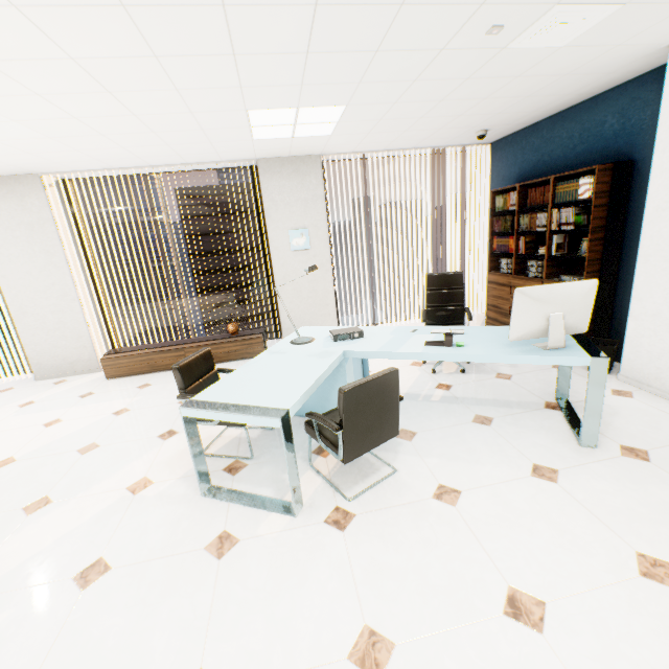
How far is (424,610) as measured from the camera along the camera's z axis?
5.30 ft

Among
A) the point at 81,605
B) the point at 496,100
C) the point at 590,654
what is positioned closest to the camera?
the point at 590,654

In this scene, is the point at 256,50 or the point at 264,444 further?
the point at 264,444

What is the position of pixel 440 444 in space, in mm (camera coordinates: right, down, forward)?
(895, 930, 2822)

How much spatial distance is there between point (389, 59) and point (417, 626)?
141 inches

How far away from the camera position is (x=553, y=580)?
169cm

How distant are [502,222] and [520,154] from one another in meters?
1.04

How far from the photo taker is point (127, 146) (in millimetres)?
3934

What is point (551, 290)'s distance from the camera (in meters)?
2.53

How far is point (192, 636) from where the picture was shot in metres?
1.61

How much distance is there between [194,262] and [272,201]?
2307 inches

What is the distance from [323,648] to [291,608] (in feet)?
0.81

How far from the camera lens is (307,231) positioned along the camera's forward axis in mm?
5496

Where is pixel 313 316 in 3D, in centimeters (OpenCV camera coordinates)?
(-38, -32, 591)

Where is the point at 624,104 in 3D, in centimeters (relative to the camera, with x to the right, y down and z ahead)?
(305, -243, 352)

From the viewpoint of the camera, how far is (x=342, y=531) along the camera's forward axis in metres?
2.09

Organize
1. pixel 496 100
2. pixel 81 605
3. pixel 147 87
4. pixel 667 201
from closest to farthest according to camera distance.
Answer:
pixel 81 605
pixel 147 87
pixel 667 201
pixel 496 100

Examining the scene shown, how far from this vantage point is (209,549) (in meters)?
2.06

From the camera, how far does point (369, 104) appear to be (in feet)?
11.1

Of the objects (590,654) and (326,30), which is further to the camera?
(326,30)

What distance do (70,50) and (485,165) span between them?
602 cm

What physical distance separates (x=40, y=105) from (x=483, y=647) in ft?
15.0

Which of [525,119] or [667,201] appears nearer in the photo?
[667,201]
